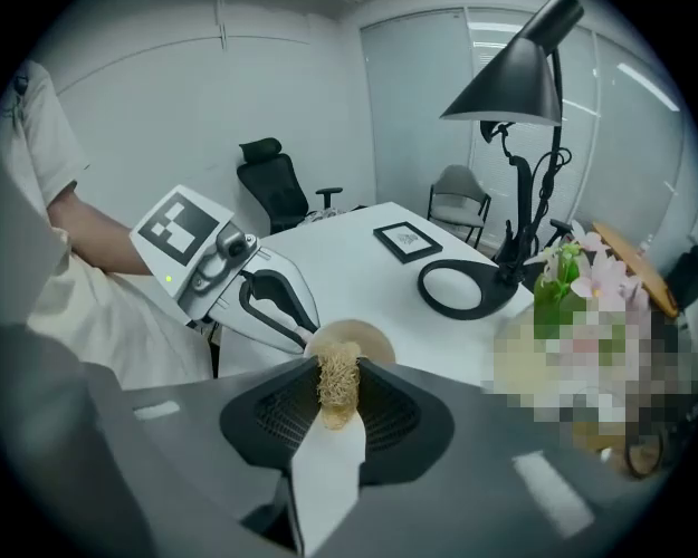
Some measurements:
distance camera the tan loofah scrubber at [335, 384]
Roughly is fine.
9 cm
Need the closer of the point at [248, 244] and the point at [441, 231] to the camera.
the point at [248, 244]
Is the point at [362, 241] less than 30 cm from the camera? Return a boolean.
false
